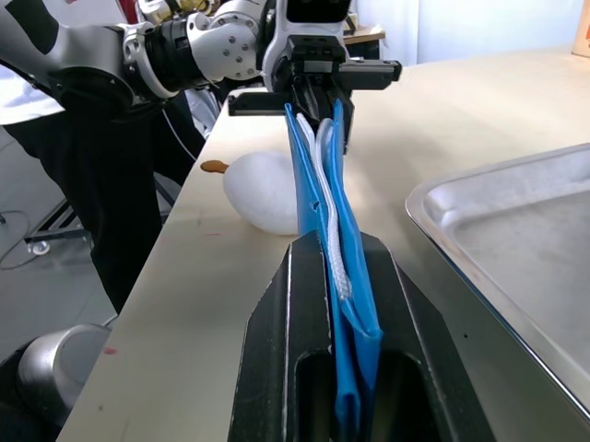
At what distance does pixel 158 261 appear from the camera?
268 millimetres

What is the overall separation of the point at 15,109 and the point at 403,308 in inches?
33.32

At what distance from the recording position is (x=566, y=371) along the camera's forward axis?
13.1cm

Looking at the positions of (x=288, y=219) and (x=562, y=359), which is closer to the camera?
(x=562, y=359)

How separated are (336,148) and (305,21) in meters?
0.163

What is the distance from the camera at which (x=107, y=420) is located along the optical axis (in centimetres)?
16.3

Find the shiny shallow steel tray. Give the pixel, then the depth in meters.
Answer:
(517, 230), 0.239 meters

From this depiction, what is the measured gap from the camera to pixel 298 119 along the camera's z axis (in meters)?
0.149

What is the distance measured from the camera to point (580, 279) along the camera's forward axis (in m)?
0.197

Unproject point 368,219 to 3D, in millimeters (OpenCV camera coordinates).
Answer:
(57, 1, 276)

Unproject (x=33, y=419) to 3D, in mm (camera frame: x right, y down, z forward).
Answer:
(-225, 175, 311)

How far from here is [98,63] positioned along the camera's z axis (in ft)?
0.986

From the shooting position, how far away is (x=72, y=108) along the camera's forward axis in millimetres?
323

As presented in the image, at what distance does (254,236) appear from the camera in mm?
279

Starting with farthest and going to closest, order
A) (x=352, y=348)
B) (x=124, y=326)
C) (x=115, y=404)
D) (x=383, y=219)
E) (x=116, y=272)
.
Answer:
1. (x=116, y=272)
2. (x=383, y=219)
3. (x=124, y=326)
4. (x=115, y=404)
5. (x=352, y=348)

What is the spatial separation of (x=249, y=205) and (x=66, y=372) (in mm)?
237

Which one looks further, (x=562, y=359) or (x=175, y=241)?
(x=175, y=241)

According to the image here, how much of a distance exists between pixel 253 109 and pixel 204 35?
10.6cm
